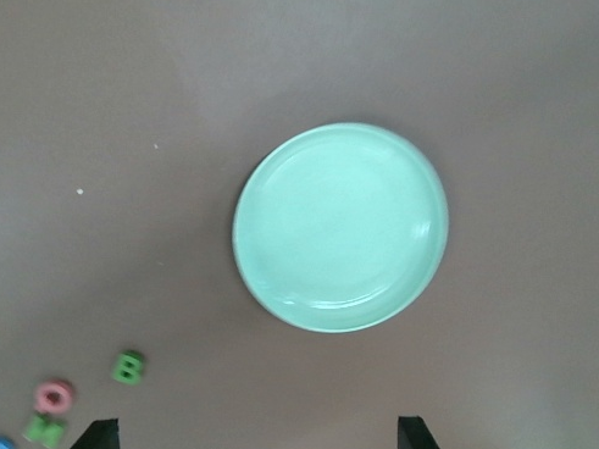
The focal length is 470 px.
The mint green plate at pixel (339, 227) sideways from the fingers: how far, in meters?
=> 0.062 m to the right
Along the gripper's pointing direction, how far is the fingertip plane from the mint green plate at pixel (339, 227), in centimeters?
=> 29.9 cm
